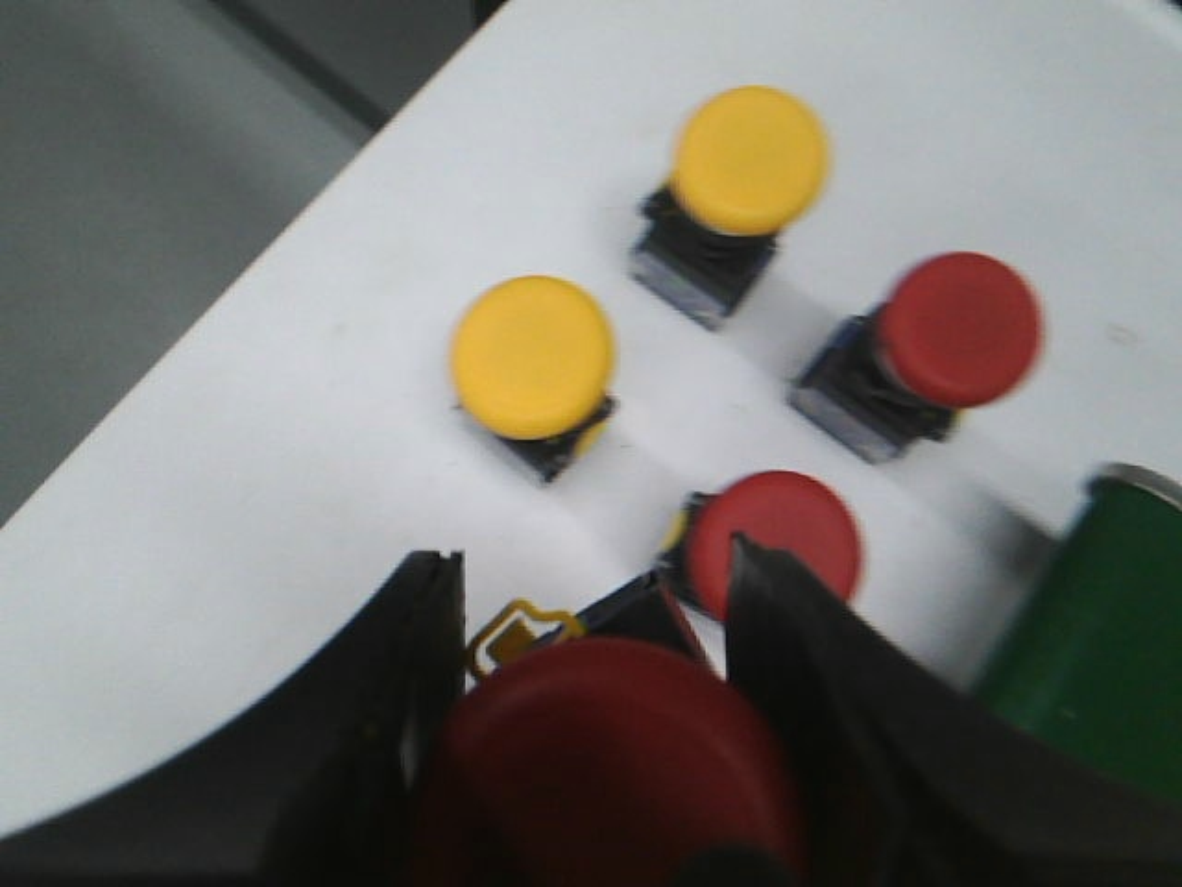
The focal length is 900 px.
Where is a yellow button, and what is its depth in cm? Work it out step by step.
Position in the image: (530, 346)
Edges: (451, 357), (614, 357)
Span in pixels = 614 - 451 = 163 px
True span ~ 3.7 cm
Depth = focal length * true span / span in pixels = 900 * 3.7 / 163 = 20.4 cm
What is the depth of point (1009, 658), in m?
0.20
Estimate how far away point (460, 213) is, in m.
0.29
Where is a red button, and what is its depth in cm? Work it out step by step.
Position in the image: (957, 324)
Edges: (905, 385), (1016, 274)
Span in pixels = sqrt((1016 - 905)**2 + (385 - 274)**2) = 157 px
True span ~ 3.7 cm
Depth = focal length * true span / span in pixels = 900 * 3.7 / 157 = 21.2 cm
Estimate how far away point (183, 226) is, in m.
1.08
